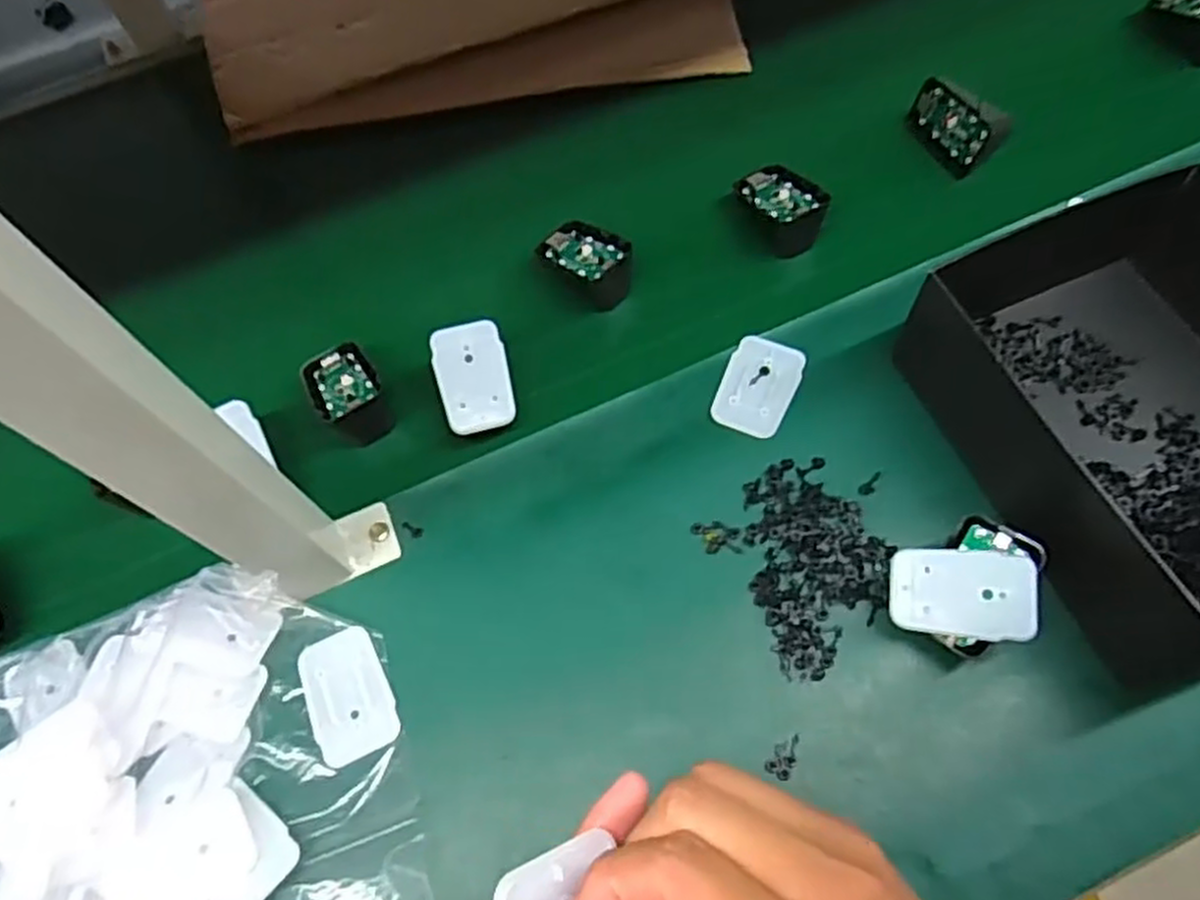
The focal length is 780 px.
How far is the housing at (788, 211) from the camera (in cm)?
56.1
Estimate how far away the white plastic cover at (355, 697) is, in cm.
43.4
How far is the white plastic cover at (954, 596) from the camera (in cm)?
40.5
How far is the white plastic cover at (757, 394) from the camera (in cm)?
49.8
